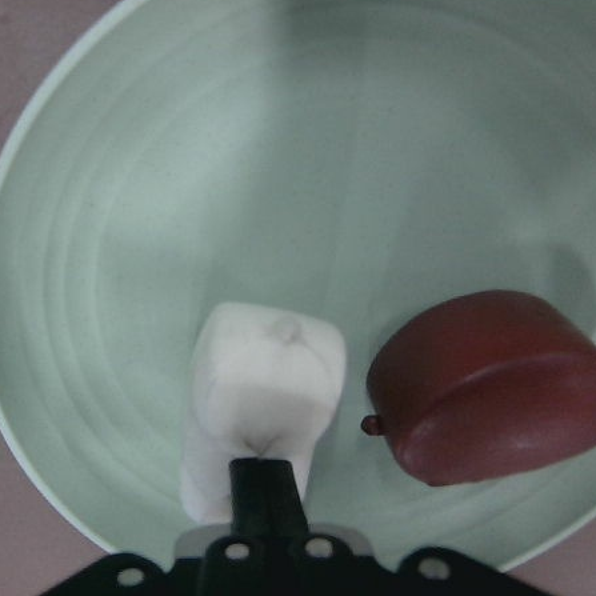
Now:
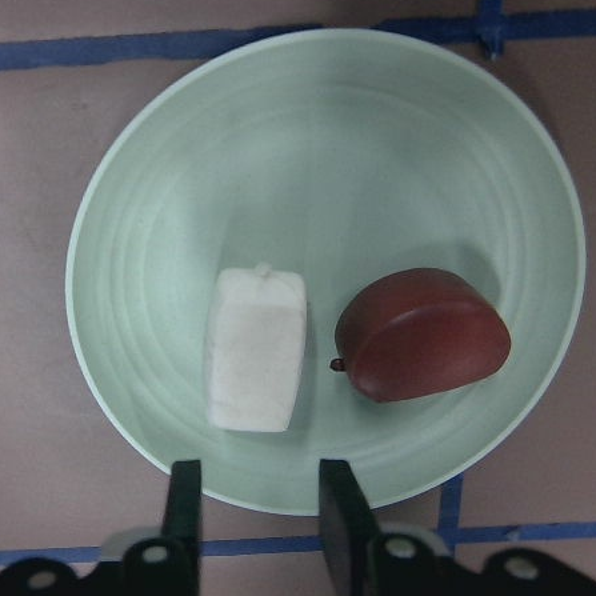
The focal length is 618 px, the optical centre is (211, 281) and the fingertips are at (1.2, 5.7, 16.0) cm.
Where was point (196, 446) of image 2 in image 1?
[175, 521]
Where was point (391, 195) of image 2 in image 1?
[466, 182]
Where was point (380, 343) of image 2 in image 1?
[442, 409]
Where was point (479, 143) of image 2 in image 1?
out of view
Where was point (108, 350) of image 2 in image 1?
[41, 388]
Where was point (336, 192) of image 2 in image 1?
[387, 176]
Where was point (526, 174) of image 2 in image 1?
out of view
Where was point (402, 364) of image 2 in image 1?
[470, 438]
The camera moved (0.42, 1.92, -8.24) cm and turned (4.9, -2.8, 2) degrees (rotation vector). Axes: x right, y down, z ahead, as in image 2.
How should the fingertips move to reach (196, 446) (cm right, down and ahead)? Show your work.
In image 1: (175, 521)
Lens distortion: small
Corrected for the turn = (175, 521) rotated by (-4.9, 2.8, -2) degrees = (214, 584)
Shift in y = 584 - 446 = 138 px
Pixels from centre = 584 - 281 = 303 px
Depth = (focal length · move down - pixels from centre · move ahead) / shift = (618 · 1.92 - 303 · (-8.24)) / 138 = (1186.56 - (-2496.72)) / 138 = 3683.28 / 138 = 26.7 cm
Right of the camera = (x - centre x) · depth / focal length = (196 - 211) · 26.7 / 618 = -0.6 cm
Down from the camera = (y - centre y) · depth / focal length = (446 - 281) · 26.7 / 618 = 7.1 cm
Offset = (right, down, depth) - fingertips = (-0.6, 7.1, 26.7) - (1.2, 5.7, 16.0) = (-1.8, 1.4, 10.7) cm
Between the fingers? no
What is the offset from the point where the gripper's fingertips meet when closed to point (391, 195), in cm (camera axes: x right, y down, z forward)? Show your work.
In image 1: (466, 182)
Lens distortion: small
Corrected for the turn = (466, 182) rotated by (-4.9, 2.8, -2) degrees = (496, 225)
Shift in x = 496 - 391 = 105 px
Pixels from centre = 496 - 211 = 285 px
Depth = (focal length · move right - pixels from centre · move ahead) / shift = (618 · 0.42 - 285 · (-8.24)) / 105 = (259.56 - (-2348.4)) / 105 = 2607.96 / 105 = 24.8 cm
Right of the camera = (x - centre x) · depth / focal length = (391 - 211) · 24.8 / 618 = 7.2 cm
Down from the camera = (y - centre y) · depth / focal length = (195 - 281) · 24.8 / 618 = -3.5 cm
Offset = (right, down, depth) - fingertips = (7.2, -3.5, 24.8) - (1.2, 5.7, 16.0) = (6.0, -9.2, 8.8) cm
Between the fingers? no
